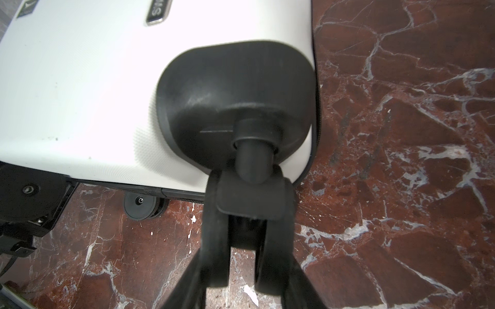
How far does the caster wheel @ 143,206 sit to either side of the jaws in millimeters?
left: 153 millimetres
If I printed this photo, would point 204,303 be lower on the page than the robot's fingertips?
yes
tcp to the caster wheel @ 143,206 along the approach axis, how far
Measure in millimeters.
roughly 156 millimetres
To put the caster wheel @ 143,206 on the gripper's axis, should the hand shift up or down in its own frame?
down
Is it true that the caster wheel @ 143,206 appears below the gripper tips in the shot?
no
